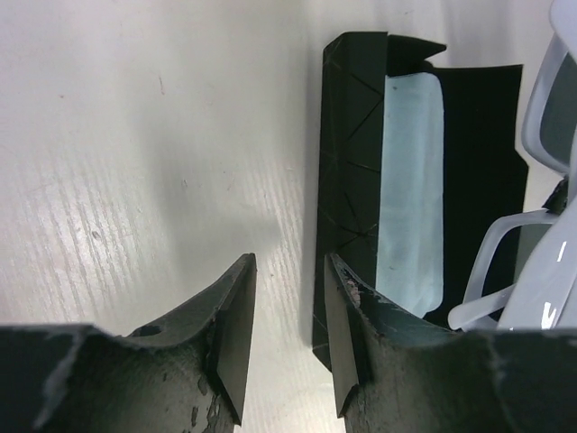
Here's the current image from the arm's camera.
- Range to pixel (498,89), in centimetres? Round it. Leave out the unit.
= 21
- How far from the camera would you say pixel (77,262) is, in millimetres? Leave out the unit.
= 150
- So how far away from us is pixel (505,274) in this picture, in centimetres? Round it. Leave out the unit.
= 20
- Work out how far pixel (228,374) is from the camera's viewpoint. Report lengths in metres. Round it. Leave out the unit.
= 0.08
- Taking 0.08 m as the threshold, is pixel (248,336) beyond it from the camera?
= Yes.
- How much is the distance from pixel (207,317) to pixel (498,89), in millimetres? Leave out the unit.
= 211
